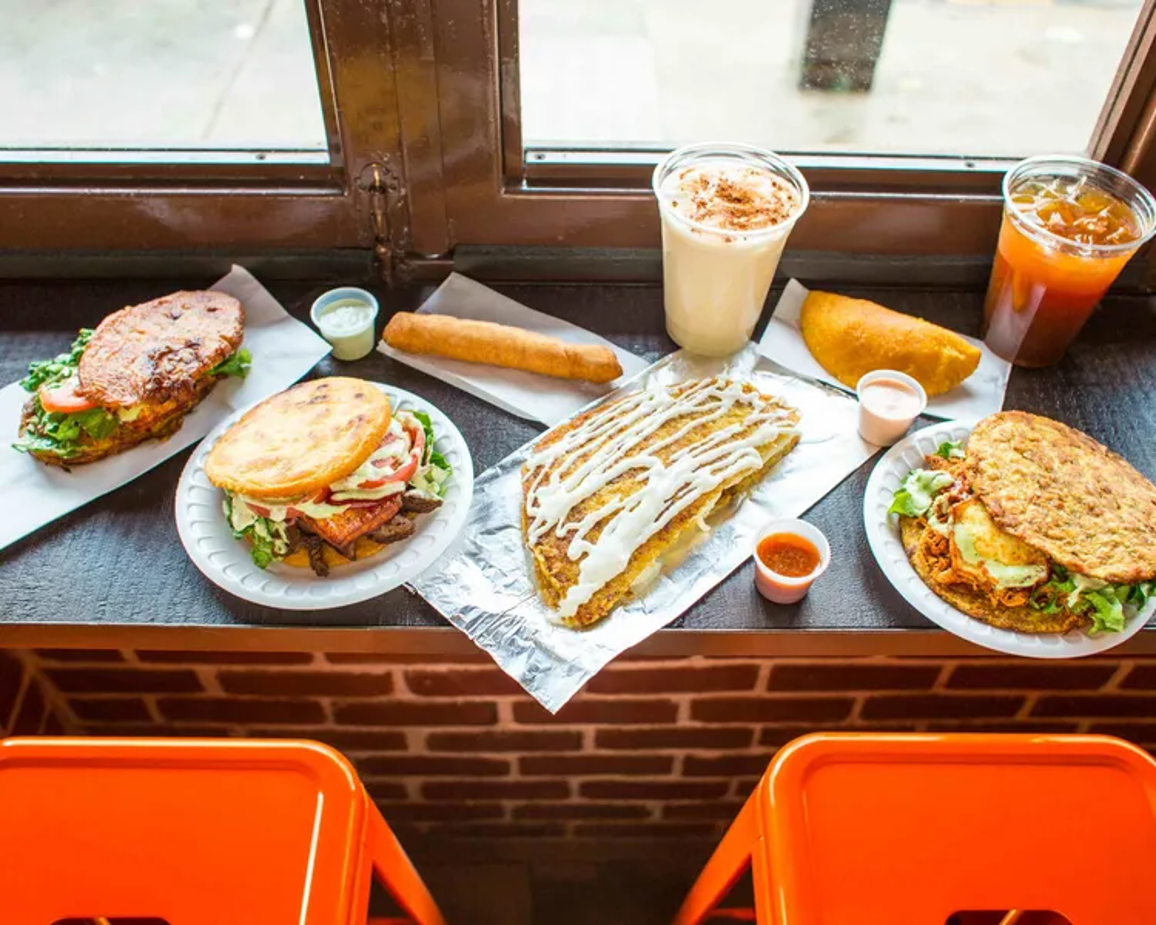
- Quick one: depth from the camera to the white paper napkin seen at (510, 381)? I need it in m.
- Seen from the camera, the white paper napkin seen at (510, 381) lies at a depth of 1.24 meters.
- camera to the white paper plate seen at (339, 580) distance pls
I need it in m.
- Along the camera's viewing axis, the white paper plate seen at (339, 580) is 1.10 meters out.
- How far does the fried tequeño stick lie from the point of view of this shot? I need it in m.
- The z-distance from the camera to the fried tequeño stick is 1.24 meters.
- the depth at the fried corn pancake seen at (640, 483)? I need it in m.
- The fried corn pancake seen at (640, 483) sits 1.15 meters from the camera.
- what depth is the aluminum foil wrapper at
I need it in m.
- The aluminum foil wrapper lies at roughly 1.12 meters from the camera.
